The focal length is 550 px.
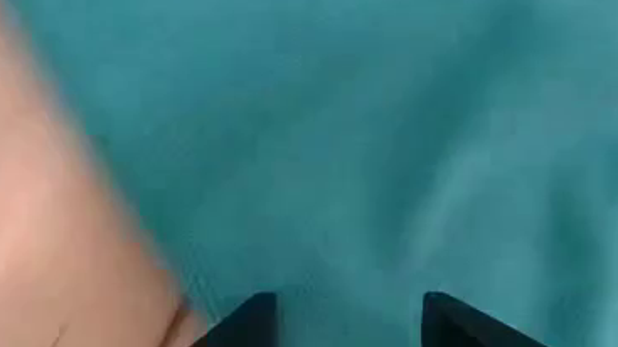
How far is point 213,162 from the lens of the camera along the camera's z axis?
0.382 feet

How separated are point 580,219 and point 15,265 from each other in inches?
5.02

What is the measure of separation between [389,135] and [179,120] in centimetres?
4.7

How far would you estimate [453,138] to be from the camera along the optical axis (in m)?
0.128

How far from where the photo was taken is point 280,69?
0.121 meters

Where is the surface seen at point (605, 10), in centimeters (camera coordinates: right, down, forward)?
(7.2, -3.9, 13.7)

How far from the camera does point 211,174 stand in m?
0.116

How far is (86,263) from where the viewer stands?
0.107 m

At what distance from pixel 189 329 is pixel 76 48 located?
0.201 feet

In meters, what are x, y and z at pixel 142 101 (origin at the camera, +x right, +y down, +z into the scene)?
(-0.034, -0.014, 0.114)

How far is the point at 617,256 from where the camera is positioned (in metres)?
0.134

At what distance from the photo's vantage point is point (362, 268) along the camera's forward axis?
121 mm

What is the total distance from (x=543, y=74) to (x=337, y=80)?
0.167ft

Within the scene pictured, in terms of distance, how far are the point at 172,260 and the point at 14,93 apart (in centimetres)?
4.4

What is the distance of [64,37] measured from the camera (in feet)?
0.362

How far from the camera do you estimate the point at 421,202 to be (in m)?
0.126

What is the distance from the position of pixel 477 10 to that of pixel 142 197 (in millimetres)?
87

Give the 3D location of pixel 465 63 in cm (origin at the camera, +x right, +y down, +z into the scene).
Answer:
(3.6, -2.5, 13.0)
